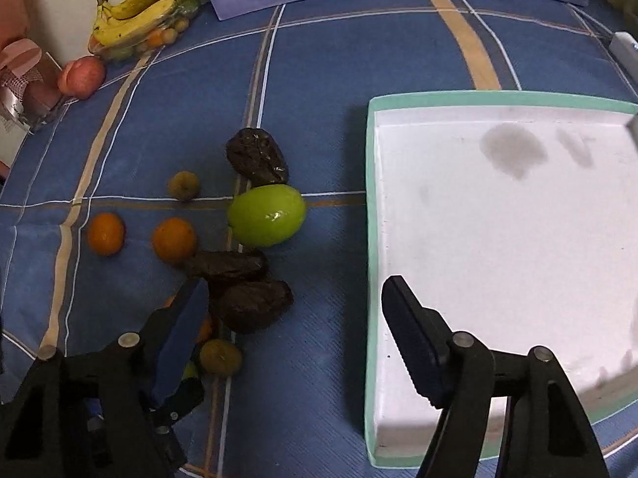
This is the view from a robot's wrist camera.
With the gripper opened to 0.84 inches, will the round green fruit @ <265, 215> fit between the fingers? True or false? false
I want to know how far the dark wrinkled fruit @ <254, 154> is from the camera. around 8.5 inches
